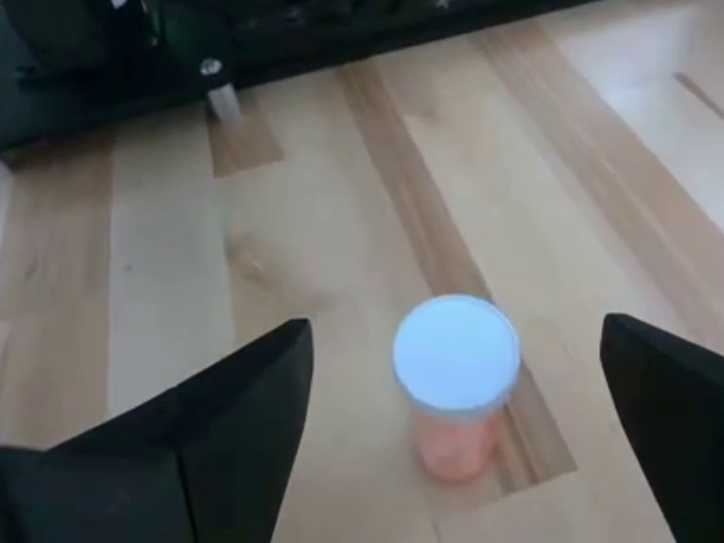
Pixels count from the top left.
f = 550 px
Q1. Verify: width of the white cap @ x=456, y=338 > 5.5 centimeters?
A1. nope

Q2. Depth estimate for the white cap @ x=456, y=338, please. Answer in a sentence.
A2. The depth is 11.1 centimeters.

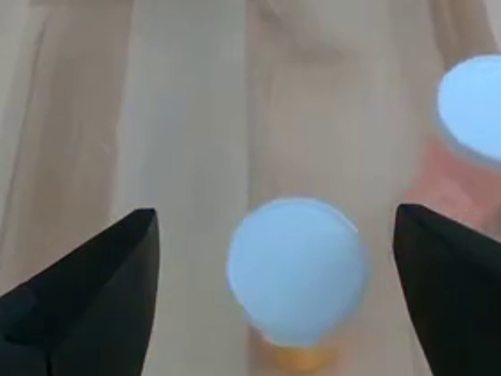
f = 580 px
Q3. Depth estimate for the white cap @ x=296, y=260, please. Answer in a sentence.
A3. The depth is 10.7 centimeters.

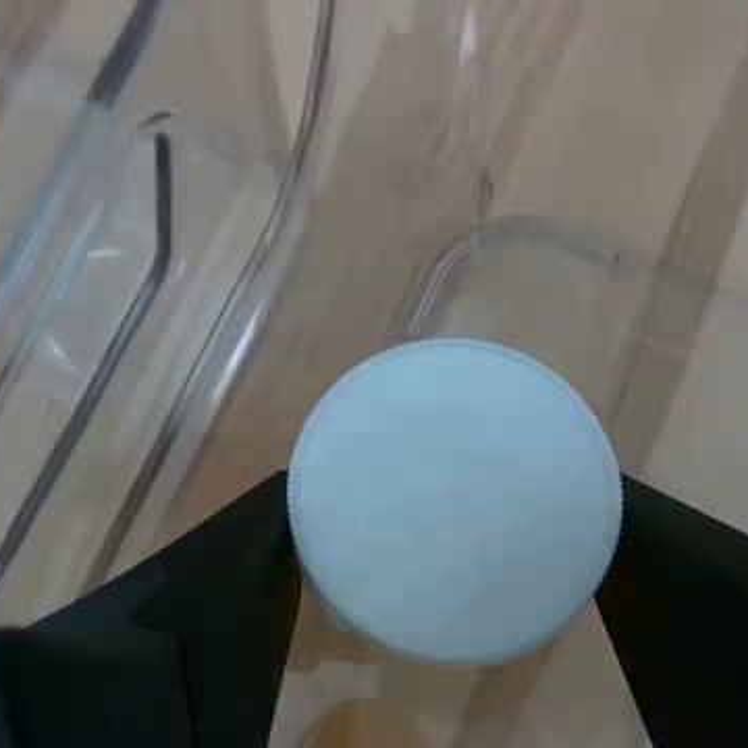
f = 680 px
Q4. Depth estimate for the white cap @ x=456, y=491, please. Answer in a sentence.
A4. The depth is 8.8 centimeters.

